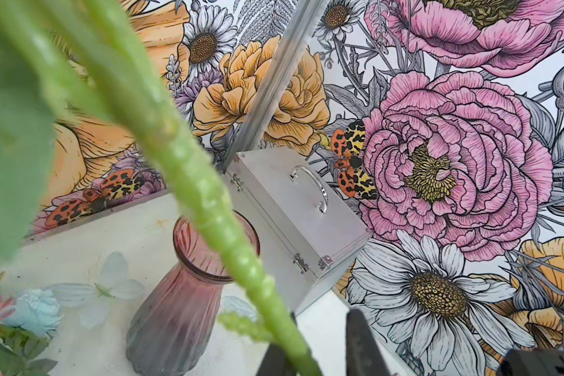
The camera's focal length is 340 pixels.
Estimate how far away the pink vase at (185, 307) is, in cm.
40.9
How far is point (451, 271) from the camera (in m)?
0.649
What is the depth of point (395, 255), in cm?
70.1
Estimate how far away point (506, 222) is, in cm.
58.8
